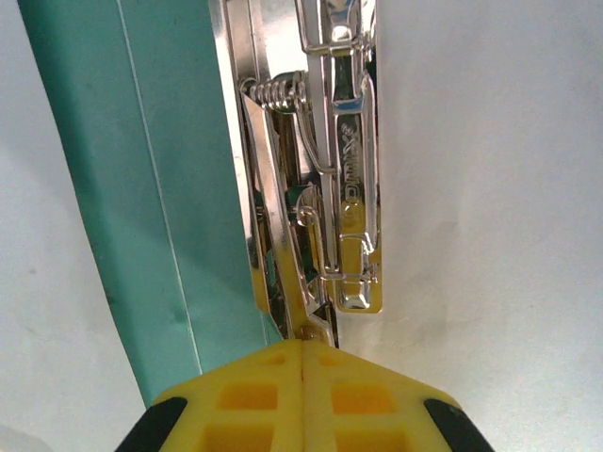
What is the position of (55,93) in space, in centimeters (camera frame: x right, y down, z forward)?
(-5.5, -3.0, 8.2)

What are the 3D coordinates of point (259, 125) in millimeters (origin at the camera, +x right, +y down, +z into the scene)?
(-7, -19, 69)

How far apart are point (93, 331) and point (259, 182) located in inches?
2.67

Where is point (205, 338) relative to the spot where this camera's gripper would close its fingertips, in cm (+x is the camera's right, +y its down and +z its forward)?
(-2.6, -0.4, 0.4)

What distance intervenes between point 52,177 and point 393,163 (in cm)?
8.0

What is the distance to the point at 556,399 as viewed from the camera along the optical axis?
0.092m

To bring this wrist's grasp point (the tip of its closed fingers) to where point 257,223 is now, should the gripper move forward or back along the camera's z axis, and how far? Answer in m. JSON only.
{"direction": "back", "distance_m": 0.018}

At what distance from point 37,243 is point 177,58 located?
61mm

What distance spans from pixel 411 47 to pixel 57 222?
9.1cm

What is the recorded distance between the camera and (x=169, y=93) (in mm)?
77

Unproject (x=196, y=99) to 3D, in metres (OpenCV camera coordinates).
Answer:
(-0.021, -0.026, 0.077)

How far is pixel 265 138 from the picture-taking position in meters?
0.070

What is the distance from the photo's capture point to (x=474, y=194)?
0.079m

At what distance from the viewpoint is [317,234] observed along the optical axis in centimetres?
7.8

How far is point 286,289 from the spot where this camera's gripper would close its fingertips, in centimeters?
2.4

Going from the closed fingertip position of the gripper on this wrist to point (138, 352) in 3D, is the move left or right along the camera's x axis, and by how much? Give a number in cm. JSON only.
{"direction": "left", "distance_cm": 4.6}

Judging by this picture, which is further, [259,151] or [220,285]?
[220,285]

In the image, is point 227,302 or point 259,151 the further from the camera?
point 227,302

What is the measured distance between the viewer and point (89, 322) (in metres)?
0.100

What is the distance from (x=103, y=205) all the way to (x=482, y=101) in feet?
0.286

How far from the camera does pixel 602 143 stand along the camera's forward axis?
7.3 centimetres

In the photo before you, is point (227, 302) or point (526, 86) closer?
point (526, 86)

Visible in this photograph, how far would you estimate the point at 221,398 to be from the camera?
2.58 inches

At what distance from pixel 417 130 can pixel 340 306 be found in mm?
41

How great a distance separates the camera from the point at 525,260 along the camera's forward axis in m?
0.082
